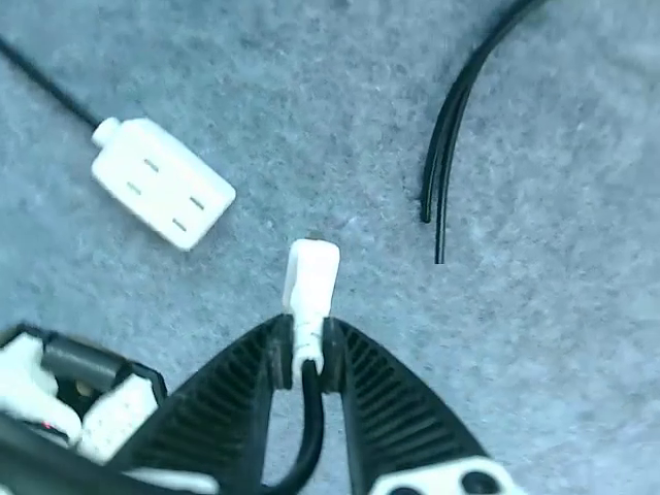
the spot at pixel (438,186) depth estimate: 0.20 m.
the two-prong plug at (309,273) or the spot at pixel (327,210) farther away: The spot at pixel (327,210).
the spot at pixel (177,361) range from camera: 0.23 m.
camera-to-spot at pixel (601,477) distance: 0.24 m.
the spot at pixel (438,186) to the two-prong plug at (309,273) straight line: 0.08 m.
